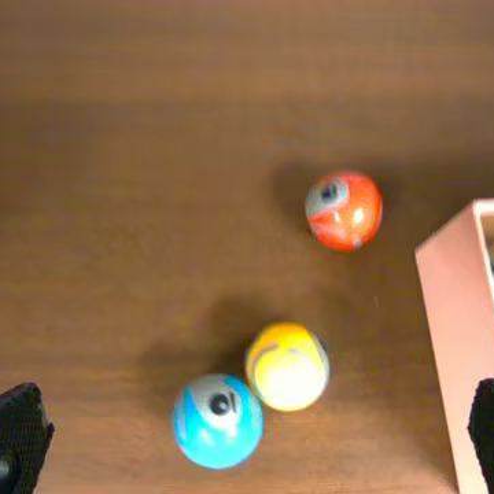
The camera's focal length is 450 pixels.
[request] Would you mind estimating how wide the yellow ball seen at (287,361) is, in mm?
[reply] 56 millimeters
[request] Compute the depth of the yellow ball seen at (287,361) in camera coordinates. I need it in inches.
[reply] 11.4 inches
